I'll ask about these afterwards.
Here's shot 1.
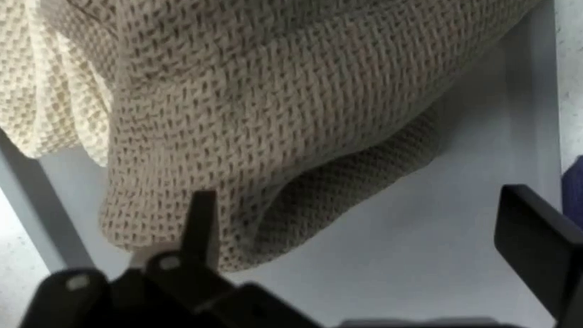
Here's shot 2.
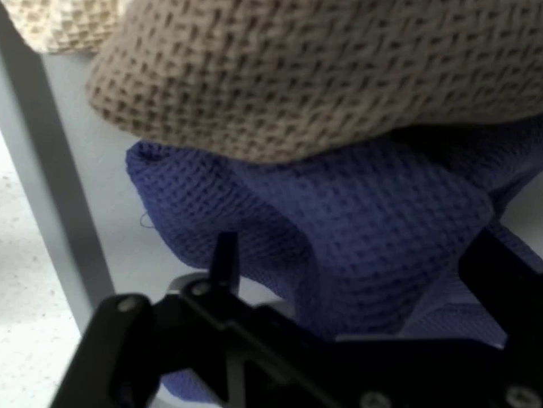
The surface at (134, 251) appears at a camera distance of 23.0 centimetres.
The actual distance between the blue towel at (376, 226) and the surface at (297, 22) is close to 5.7 centimetres.
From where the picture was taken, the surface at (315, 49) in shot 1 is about 17.5 centimetres away.
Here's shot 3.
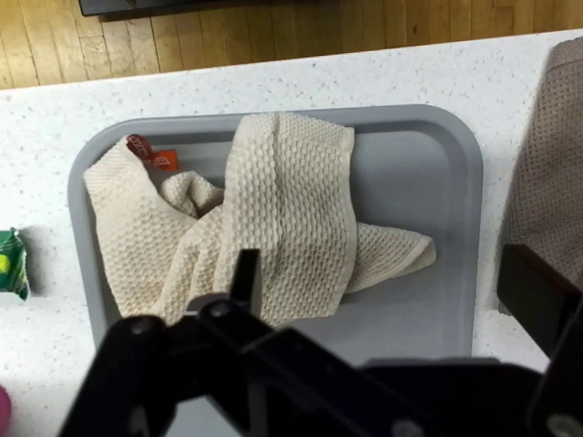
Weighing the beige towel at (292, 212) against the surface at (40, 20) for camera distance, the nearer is the beige towel at (292, 212).
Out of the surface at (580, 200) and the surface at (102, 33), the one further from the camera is the surface at (102, 33).
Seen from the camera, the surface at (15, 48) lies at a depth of 108.5 centimetres.
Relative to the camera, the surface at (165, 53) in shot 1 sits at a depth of 16.2 centimetres.
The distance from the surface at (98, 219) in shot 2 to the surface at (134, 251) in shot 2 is 2.6 centimetres.
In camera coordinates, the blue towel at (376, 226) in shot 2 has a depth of 11.3 centimetres.
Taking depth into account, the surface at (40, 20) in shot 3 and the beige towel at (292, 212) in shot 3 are 109.8 centimetres apart.
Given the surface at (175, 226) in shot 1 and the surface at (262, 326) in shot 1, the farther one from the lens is the surface at (175, 226) in shot 1.
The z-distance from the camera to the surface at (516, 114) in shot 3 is 35.0 centimetres.
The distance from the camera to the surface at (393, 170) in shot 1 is 25.0 centimetres.
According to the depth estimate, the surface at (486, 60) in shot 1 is 28.5 centimetres from the camera.
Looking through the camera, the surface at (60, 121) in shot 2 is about 19.1 centimetres away.
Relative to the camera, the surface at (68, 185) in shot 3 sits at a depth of 30.7 centimetres.
